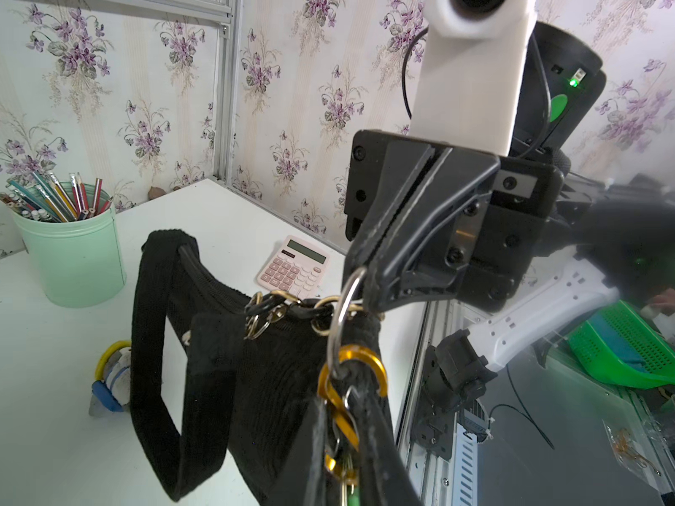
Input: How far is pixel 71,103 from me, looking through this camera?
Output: 51.2 cm.
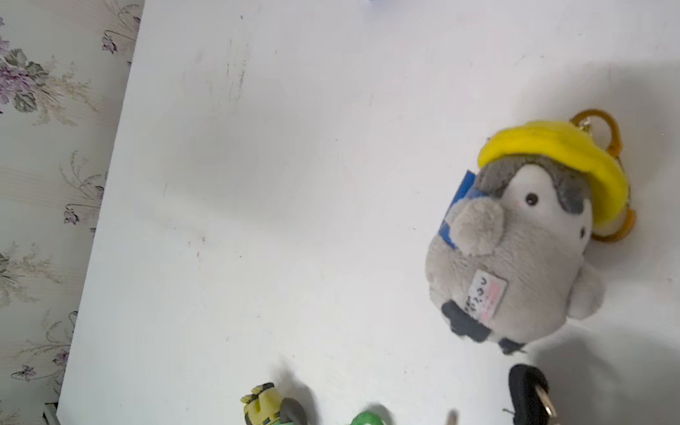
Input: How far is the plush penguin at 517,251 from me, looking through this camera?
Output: 13.2 cm.
